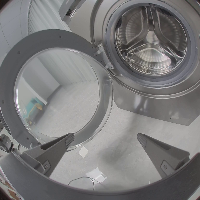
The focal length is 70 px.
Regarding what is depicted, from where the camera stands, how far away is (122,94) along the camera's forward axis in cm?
41.5

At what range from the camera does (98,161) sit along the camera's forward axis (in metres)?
0.402

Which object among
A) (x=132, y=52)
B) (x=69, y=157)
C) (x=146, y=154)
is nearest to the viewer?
(x=146, y=154)

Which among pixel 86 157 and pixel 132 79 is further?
pixel 86 157

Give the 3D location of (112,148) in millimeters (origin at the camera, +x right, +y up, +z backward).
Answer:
(85, -355, -428)

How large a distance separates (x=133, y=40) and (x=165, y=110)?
494 millimetres

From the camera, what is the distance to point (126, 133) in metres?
0.451

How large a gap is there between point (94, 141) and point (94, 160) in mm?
161

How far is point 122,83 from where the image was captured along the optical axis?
13.73 inches

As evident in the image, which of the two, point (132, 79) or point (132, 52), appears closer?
point (132, 79)

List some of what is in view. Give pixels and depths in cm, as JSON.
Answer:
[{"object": "grey floor", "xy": [124, 145], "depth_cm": 39.9}]

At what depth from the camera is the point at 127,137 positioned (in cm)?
42.7

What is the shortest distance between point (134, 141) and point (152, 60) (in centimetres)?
57.2

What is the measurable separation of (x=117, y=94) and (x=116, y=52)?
0.264 m

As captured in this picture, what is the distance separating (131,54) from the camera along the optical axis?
0.426m

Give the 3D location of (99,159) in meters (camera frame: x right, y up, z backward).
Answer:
(-0.012, -0.447, -0.406)

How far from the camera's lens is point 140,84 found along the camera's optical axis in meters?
0.268

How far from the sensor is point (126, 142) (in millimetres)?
407
